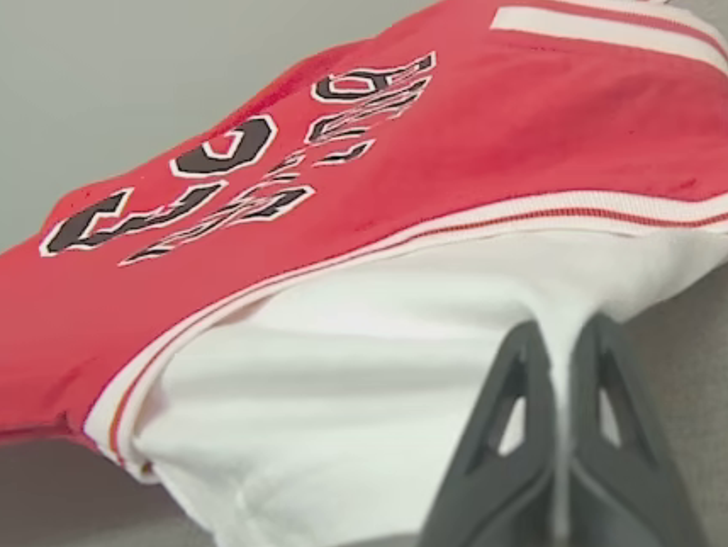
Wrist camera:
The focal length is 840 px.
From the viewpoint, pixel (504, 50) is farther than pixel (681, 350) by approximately 0.062 metres.
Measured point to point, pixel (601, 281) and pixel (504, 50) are 0.112 metres apart.
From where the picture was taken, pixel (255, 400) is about 0.164 metres away.
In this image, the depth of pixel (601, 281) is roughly 0.140 metres.
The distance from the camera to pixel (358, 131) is 0.258 metres.
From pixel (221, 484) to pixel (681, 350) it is 0.095 metres.
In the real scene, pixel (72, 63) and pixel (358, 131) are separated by 0.699 metres, point to point.
